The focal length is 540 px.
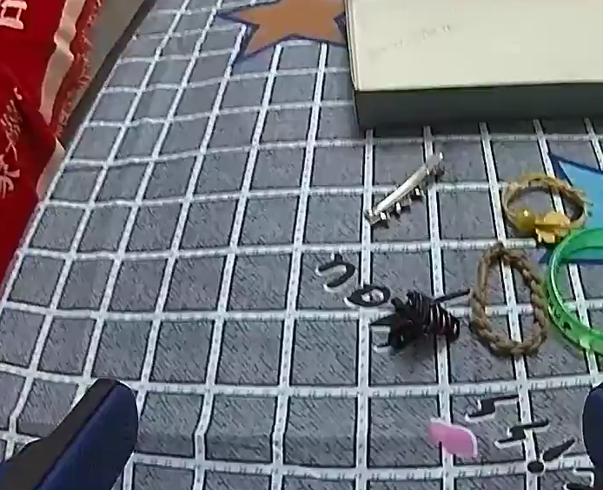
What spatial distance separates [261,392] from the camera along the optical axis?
10.22 inches

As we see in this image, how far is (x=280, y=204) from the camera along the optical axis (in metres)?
0.329

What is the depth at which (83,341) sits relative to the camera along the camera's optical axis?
294mm

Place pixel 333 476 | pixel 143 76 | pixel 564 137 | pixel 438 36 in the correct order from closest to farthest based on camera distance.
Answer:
pixel 333 476, pixel 564 137, pixel 438 36, pixel 143 76

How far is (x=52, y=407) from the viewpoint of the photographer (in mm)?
270

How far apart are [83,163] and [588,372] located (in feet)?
1.202

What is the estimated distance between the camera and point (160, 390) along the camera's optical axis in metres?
0.269

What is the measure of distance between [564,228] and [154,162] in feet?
0.908

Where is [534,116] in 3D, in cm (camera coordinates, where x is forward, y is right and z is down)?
(33.7, 16.0, -8.9)

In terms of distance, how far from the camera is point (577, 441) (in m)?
0.214

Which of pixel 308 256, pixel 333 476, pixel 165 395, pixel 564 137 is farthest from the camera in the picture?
pixel 564 137

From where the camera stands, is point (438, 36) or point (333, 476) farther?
point (438, 36)

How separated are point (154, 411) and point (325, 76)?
272 millimetres

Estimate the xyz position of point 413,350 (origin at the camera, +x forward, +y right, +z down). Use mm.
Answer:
(259, 55, 53)

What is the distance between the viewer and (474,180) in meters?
0.316

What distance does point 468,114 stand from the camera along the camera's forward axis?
339 millimetres

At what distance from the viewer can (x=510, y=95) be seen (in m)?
0.321

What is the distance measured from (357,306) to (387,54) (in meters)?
0.223

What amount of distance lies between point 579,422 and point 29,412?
0.290 meters

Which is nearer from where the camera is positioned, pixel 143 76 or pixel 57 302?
pixel 57 302

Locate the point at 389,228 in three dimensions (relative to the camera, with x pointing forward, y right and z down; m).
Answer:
(0.305, 0.051, -0.009)

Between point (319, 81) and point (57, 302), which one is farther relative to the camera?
point (319, 81)

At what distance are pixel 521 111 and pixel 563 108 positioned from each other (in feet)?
0.101
